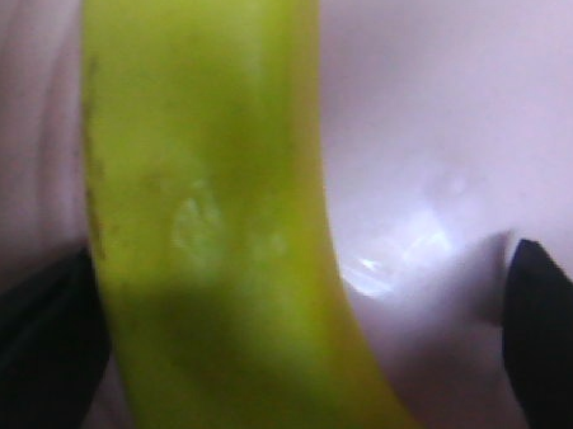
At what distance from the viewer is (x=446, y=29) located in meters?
0.135

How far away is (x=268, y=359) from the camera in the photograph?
8.9 centimetres

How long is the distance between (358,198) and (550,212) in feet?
0.142

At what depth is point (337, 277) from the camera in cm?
9.9

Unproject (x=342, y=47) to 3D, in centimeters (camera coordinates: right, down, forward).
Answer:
(1.2, -3.7, 13.4)

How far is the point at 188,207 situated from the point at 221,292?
13 mm

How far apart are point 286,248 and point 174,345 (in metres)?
0.021

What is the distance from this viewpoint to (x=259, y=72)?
87 millimetres

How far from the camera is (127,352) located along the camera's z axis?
0.313ft

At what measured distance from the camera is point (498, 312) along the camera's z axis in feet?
0.440

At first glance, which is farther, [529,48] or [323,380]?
[529,48]

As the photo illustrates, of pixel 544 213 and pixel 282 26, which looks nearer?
pixel 282 26

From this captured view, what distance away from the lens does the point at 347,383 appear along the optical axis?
9.2 centimetres

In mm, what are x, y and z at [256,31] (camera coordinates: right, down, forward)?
(-4, -26, 87)

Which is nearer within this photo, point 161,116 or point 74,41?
point 161,116

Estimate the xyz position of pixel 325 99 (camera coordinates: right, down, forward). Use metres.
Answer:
(0.009, -0.025, 0.133)

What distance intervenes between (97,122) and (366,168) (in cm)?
6.2

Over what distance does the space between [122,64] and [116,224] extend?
2.3 cm

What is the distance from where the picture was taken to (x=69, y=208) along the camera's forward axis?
0.408ft

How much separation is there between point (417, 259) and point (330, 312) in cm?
4.8

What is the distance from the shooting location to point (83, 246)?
0.125m
